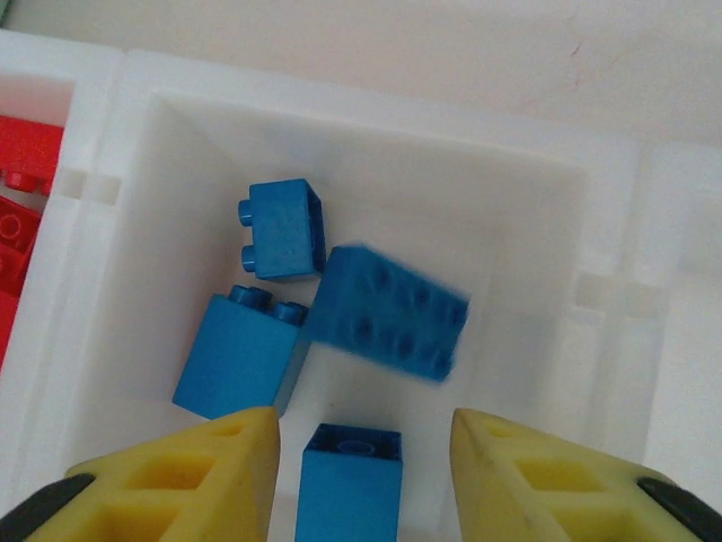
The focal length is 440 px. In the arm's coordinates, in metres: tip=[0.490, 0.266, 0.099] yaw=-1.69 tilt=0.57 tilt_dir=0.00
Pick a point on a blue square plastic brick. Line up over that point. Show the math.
Blue square plastic brick: pixel (282, 209)
Spot straight below the gripper: (378, 378)
Error right in the picture ≈ -0.030 m
Error up in the picture ≈ 0.058 m
Picture right, in the arm's axes = (cos(yaw), sin(yaw)) = (cos(-1.69), sin(-1.69)) = (-0.119, -0.993)
Picture up, in the arm's axes = (-sin(yaw), cos(yaw)) = (0.993, -0.119)
Move = error right × picture right + error up × picture up = -0.030 × (-0.119, -0.993) + 0.058 × (0.993, -0.119) = (0.061, 0.023) m
Goal = tip + move = (0.490, 0.266) + (0.061, 0.023) = (0.551, 0.289) m
Distance to move = √(0.061² + 0.023²) = 0.065 m
Already lined up (within 0.02 m)? 0.065 ≥ 0.02, so no
